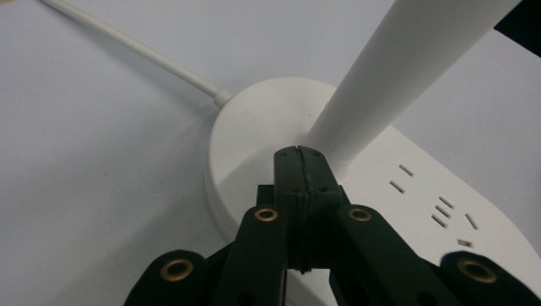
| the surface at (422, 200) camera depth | 13.1 centimetres. |
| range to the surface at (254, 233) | 6.4 centimetres. |
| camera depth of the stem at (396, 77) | 7.5 centimetres. |
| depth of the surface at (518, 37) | 35.0 centimetres. |
